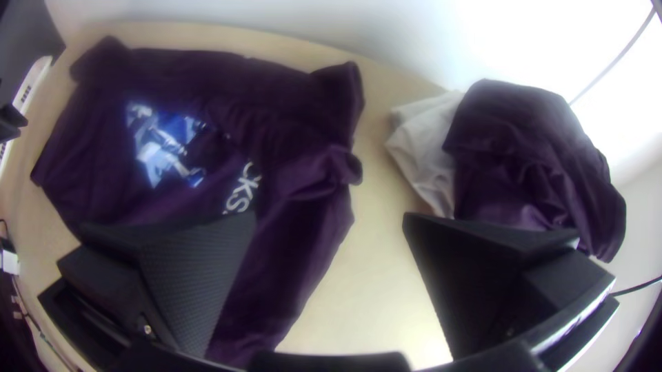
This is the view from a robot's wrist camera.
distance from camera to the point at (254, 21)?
47.7 cm.
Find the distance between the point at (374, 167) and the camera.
30.4 cm.
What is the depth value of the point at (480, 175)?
19.2 cm.
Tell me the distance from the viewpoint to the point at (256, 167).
25.8 cm.
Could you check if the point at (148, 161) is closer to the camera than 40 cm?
Yep.
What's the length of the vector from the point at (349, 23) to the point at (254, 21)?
22.8 cm.
